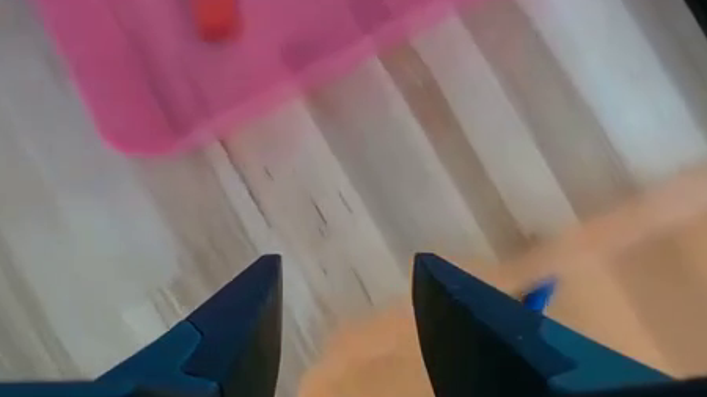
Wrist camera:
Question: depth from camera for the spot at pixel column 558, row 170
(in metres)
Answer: Roughly 0.262 m from the viewpoint.

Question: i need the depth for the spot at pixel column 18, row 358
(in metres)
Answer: 0.250 m.

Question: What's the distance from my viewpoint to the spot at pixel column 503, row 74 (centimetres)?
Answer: 26.0 cm.

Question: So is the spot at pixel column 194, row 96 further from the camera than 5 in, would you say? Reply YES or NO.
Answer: YES

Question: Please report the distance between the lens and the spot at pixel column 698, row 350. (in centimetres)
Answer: It's 26.6 cm away.

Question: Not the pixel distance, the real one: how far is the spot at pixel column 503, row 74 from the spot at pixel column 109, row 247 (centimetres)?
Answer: About 21.8 cm, straight-line.

